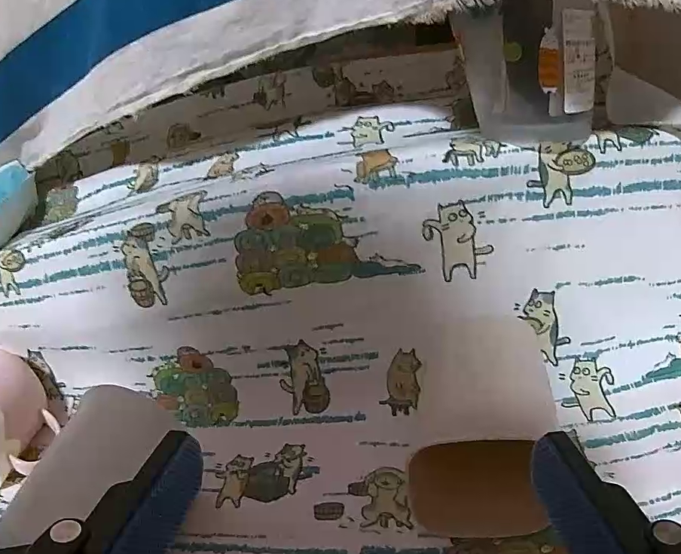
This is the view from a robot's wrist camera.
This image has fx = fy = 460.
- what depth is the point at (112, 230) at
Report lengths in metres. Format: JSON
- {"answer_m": 0.273}
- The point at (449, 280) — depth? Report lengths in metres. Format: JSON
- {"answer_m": 0.278}
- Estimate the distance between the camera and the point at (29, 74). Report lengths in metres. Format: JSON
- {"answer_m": 0.293}
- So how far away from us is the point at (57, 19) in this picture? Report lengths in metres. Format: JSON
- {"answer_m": 0.267}
